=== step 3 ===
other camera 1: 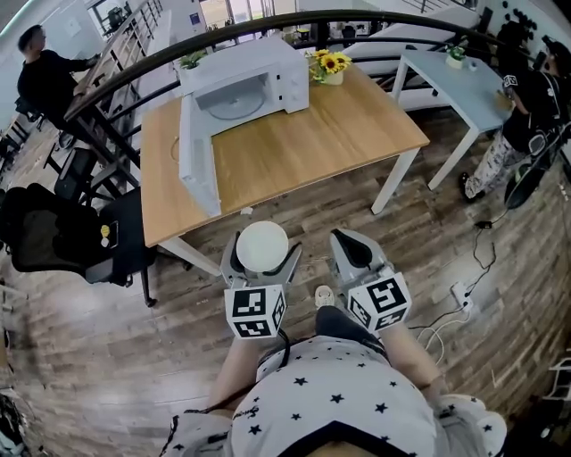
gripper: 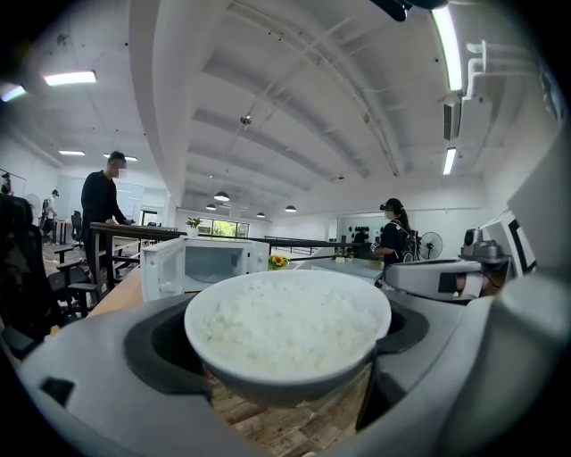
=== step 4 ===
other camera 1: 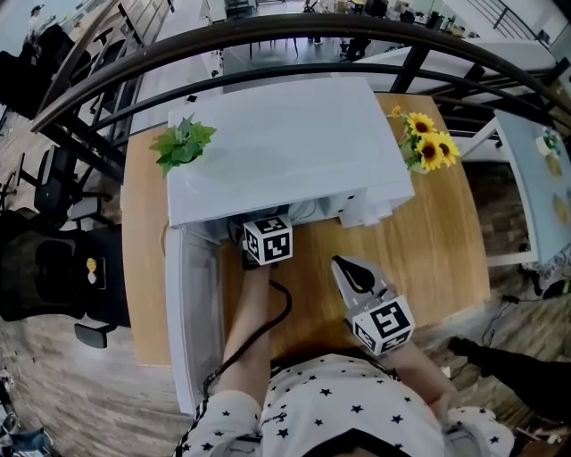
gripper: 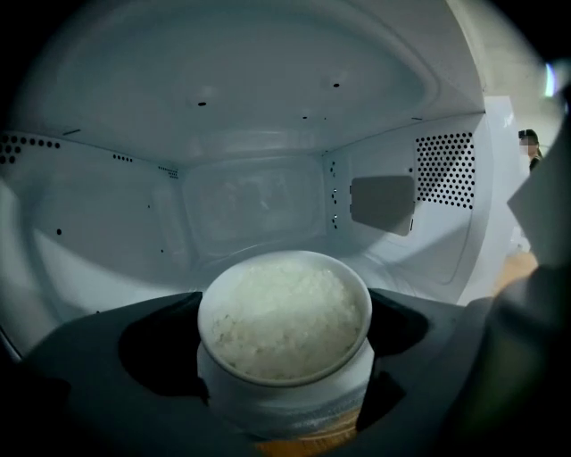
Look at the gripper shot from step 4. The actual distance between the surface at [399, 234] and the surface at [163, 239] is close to 0.32 meters.
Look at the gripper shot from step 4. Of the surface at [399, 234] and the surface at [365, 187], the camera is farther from the surface at [365, 187].
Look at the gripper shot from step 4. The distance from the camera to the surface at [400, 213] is 0.13 meters.
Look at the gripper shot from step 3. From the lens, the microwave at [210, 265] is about 0.77 meters away.
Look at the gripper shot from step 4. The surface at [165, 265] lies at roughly 0.15 meters from the camera.
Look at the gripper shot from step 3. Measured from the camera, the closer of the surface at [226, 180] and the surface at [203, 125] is the surface at [203, 125].
